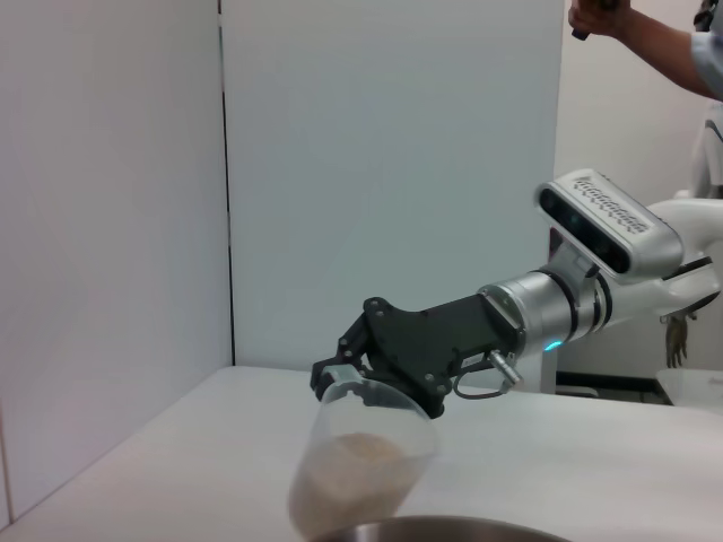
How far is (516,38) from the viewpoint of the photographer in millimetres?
775

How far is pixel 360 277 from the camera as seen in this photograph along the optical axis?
877 mm

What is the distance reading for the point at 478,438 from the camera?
700mm

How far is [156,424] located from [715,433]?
58.1 cm

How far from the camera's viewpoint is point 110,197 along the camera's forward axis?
0.653 meters

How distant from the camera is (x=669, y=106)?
2529 mm

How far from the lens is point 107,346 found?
2.172 ft

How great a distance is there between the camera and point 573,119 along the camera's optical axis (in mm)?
2611

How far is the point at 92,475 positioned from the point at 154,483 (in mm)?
63

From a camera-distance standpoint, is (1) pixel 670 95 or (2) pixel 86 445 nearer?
(2) pixel 86 445

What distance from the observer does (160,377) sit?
2.502 ft

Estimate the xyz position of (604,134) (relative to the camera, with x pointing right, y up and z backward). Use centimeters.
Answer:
(94.0, 52.2, -259.8)

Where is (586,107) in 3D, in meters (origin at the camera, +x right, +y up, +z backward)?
(0.869, 0.622, -2.591)

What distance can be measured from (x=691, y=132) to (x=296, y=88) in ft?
7.061

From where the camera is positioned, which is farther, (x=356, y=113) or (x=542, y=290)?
(x=356, y=113)

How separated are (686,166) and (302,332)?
84.79 inches

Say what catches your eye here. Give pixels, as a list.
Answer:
- cup [362, 463]

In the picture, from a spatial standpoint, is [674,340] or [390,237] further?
[674,340]
